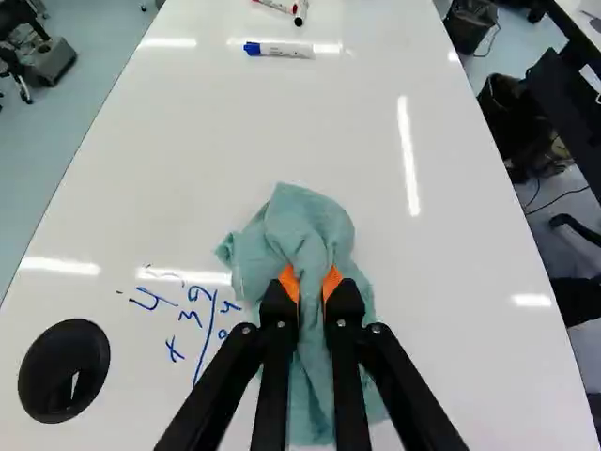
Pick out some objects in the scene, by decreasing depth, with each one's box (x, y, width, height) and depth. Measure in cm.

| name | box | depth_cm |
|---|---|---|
| black trash bin | [443, 0, 55, 55] | 128.7 |
| blue marker | [243, 41, 72, 18] | 38.5 |

